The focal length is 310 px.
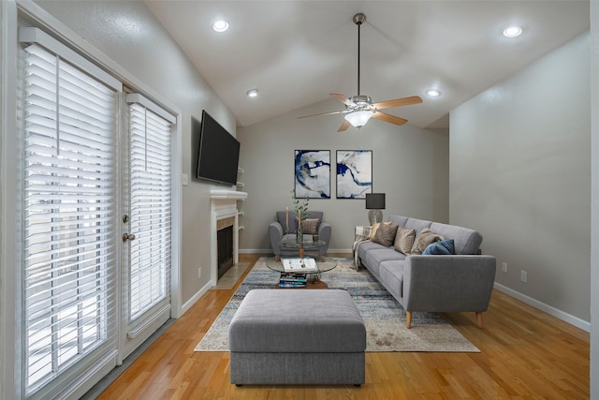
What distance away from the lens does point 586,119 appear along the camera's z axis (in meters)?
2.69

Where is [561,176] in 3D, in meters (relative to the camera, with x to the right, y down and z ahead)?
(2.48, -0.22, 2.93)

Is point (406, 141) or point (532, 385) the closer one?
point (532, 385)

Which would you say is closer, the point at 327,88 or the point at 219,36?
the point at 219,36

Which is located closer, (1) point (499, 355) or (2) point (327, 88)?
(1) point (499, 355)

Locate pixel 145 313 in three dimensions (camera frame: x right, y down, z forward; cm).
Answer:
(-119, 88, 239)

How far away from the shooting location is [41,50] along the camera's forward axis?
139cm

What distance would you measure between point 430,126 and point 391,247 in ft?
10.3

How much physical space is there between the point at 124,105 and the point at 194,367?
1836mm

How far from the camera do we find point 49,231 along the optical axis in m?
1.44

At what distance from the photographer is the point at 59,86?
4.90 feet

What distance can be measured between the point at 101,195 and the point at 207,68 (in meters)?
2.19

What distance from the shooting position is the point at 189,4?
2.44m

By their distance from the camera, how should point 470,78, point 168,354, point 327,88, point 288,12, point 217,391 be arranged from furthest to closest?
1. point 327,88
2. point 470,78
3. point 288,12
4. point 168,354
5. point 217,391

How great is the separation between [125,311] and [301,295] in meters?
1.21

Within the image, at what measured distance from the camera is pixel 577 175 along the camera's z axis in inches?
109

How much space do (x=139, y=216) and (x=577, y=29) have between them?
13.2 feet

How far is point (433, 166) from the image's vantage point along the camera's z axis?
6363mm

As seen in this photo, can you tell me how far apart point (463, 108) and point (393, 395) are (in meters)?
4.31

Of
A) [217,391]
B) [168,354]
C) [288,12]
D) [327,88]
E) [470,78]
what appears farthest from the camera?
[327,88]

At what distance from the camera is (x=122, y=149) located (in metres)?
2.07

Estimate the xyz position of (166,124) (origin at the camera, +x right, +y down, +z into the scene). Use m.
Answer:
(-1.19, -0.68, 2.76)

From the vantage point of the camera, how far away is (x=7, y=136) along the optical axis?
3.99ft
